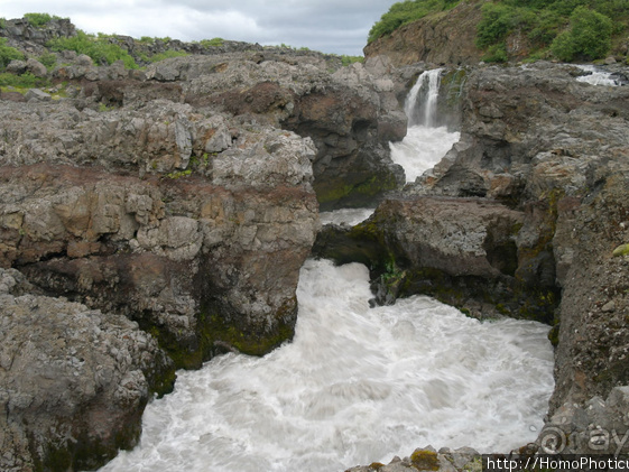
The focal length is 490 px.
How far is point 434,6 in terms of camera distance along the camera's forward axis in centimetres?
7708

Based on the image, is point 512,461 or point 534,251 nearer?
point 512,461

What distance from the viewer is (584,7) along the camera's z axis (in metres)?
53.6

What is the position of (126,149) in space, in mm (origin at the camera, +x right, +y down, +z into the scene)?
(-5919, -2711, 15336)

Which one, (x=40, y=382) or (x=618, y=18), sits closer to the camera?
(x=40, y=382)

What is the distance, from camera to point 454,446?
10.9 meters

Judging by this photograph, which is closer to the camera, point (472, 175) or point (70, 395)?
point (70, 395)

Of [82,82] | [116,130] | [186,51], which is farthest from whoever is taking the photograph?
[186,51]

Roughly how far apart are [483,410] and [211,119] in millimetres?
11929

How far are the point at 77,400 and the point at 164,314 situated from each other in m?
3.75

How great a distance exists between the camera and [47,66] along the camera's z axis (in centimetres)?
3958

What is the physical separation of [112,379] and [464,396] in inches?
340

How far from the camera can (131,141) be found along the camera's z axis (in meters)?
15.3

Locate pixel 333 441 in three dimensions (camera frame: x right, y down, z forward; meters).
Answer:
(0.43, 4.70, 11.25)

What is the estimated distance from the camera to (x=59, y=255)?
13.6m

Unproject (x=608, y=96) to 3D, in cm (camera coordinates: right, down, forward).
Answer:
(1400, -663, 2354)

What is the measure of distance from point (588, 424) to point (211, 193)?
11.1m

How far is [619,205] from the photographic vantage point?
1202cm

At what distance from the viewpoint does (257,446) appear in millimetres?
11221

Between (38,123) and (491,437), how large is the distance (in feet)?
52.8

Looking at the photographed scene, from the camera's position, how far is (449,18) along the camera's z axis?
67.7m

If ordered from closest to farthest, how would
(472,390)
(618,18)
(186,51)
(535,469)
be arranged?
(535,469) → (472,390) → (618,18) → (186,51)

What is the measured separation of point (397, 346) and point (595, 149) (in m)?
9.85
